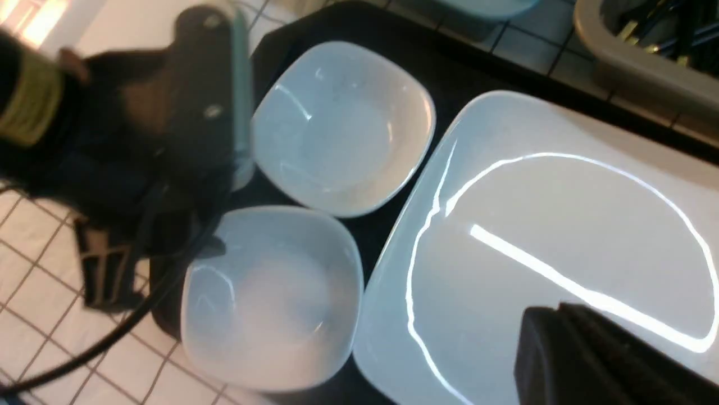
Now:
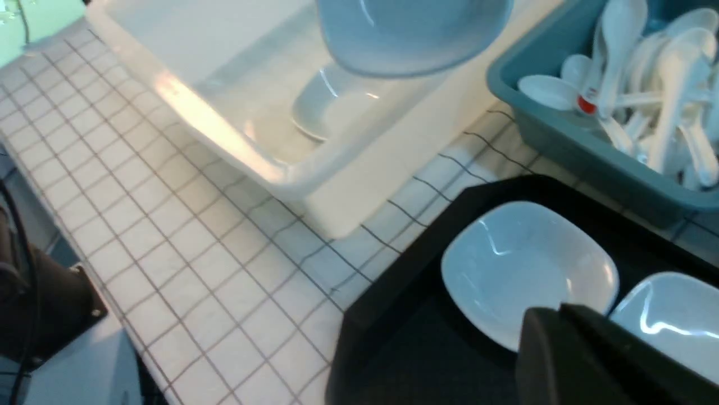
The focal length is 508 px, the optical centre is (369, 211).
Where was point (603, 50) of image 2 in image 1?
out of view
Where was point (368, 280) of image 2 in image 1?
hidden
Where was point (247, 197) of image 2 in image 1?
hidden
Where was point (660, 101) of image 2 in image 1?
out of view
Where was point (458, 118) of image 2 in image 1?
out of view
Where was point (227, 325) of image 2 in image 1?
[25, 272]
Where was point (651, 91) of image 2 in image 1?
out of view
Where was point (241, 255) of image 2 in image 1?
hidden
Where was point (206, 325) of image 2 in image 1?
[1, 278]
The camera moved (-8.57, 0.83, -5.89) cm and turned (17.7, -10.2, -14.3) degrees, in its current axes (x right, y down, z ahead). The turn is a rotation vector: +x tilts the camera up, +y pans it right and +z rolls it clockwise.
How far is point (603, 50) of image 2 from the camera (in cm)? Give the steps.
Same point in image 1: out of view, so can't triangulate
Estimated depth ≈ 51.3 cm
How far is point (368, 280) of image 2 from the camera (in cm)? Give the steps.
Same point in image 1: hidden, so can't triangulate
Estimated depth ≈ 48.2 cm
